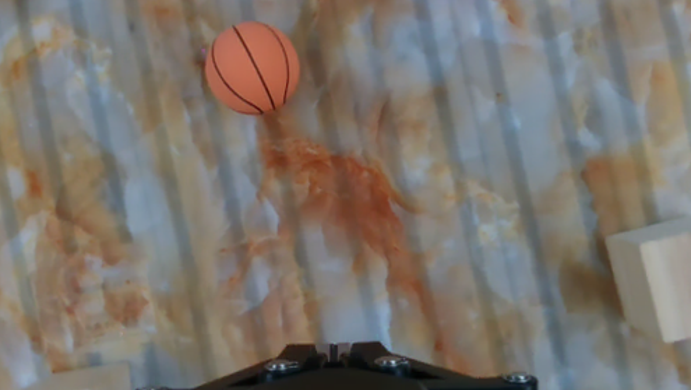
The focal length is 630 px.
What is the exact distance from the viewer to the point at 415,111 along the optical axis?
0.349 meters

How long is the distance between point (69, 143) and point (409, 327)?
8.65 inches

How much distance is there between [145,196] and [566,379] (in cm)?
25.6

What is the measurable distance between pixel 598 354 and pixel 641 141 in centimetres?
11.8

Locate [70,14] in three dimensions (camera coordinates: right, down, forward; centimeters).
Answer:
(-15.6, -10.2, 35.7)

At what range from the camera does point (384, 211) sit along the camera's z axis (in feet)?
1.155

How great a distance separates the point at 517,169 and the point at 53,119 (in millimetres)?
263

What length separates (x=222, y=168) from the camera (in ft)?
1.166

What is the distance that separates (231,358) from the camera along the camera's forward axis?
0.359 m

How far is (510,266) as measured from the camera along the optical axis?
35.0cm

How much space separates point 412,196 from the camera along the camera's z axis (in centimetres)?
35.1

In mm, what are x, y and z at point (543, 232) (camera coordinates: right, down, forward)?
(109, 21, 349)

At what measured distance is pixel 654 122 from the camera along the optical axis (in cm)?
34.3

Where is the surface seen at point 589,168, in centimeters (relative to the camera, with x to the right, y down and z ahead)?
(13.3, -1.4, 34.6)

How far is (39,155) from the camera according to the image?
0.360 m

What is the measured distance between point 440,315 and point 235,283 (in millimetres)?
117

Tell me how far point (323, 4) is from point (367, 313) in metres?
0.174

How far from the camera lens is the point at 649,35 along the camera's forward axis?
0.342 meters
